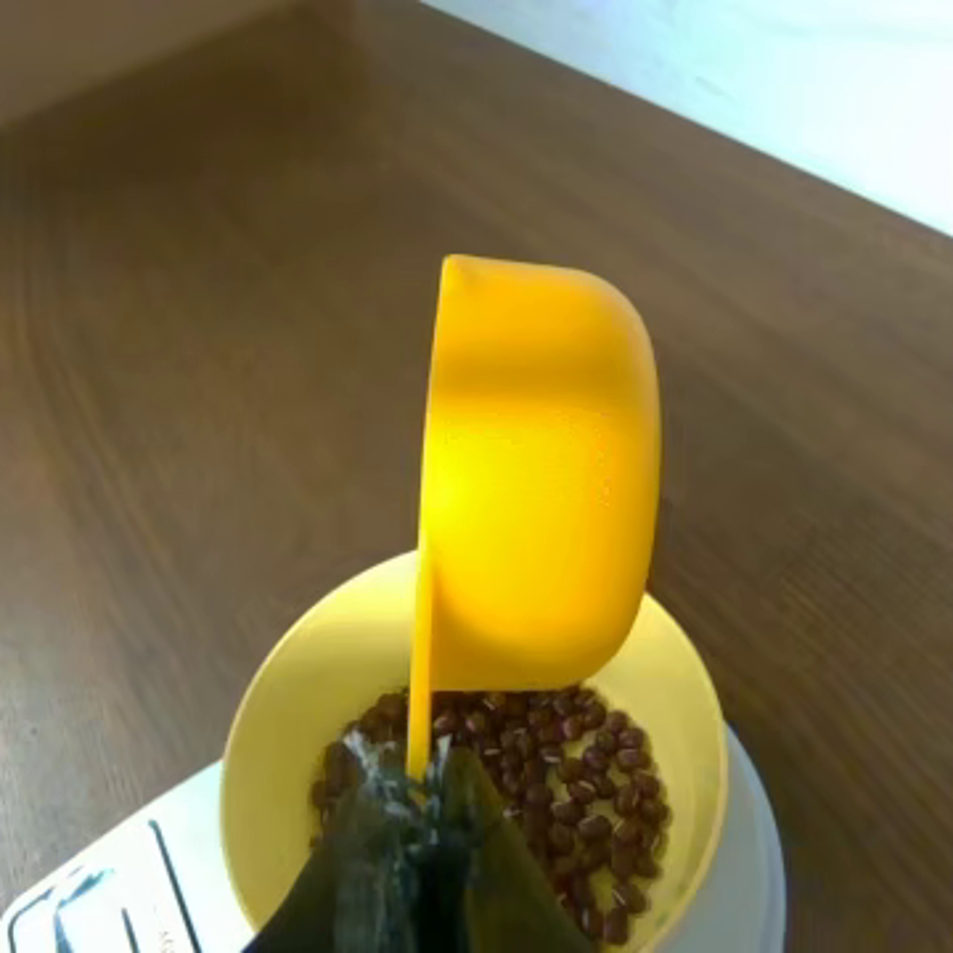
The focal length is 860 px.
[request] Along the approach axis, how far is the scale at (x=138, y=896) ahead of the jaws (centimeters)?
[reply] 11.0 centimeters.
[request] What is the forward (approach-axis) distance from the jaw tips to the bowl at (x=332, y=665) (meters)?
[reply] 0.125 meters.
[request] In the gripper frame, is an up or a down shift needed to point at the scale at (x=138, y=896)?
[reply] Down.
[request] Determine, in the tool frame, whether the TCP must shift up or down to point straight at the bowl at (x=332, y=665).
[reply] Down.
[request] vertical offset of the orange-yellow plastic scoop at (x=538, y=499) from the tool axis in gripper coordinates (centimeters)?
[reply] Up by 2.7 centimeters.
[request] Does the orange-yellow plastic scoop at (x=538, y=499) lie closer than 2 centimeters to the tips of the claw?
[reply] Nope.
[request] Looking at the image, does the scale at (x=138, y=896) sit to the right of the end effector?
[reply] Nope.
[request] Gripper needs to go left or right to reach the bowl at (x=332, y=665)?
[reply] Left.
